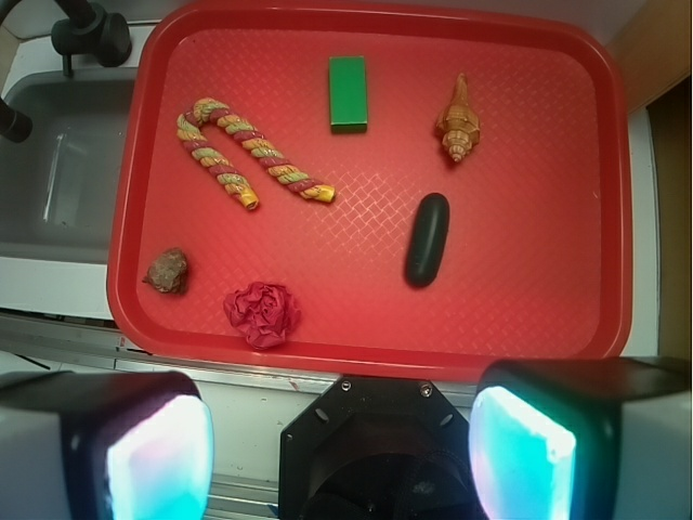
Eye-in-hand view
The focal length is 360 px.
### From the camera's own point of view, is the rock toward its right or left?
Left

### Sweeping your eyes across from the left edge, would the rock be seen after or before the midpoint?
Before

